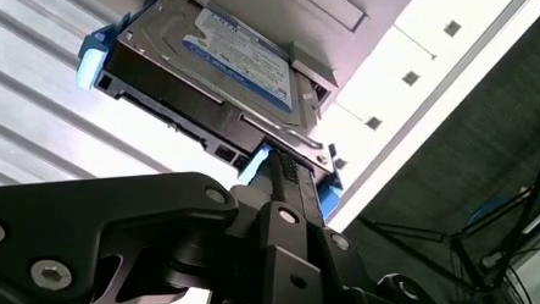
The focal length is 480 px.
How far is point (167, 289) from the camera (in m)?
0.111
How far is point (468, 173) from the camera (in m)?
1.255
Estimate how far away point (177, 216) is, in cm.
10.3
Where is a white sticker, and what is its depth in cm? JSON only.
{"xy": [229, 44], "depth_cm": 24.7}
